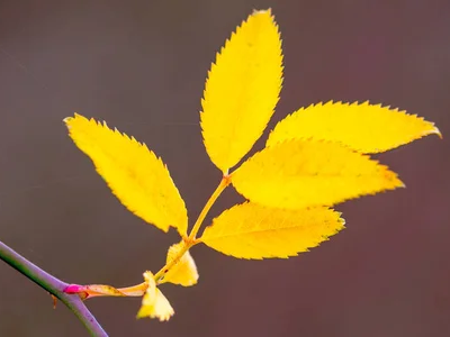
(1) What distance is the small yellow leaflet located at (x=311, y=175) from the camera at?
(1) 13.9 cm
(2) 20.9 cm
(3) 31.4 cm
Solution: 1
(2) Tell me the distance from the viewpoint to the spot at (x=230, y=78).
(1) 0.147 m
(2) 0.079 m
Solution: 1
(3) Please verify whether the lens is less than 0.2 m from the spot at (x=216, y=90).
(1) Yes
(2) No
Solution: 1
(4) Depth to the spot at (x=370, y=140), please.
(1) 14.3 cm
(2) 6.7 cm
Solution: 1
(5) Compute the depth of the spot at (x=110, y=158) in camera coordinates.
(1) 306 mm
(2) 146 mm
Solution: 2
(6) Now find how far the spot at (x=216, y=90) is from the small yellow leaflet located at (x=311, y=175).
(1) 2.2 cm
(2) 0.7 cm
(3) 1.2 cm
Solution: 1
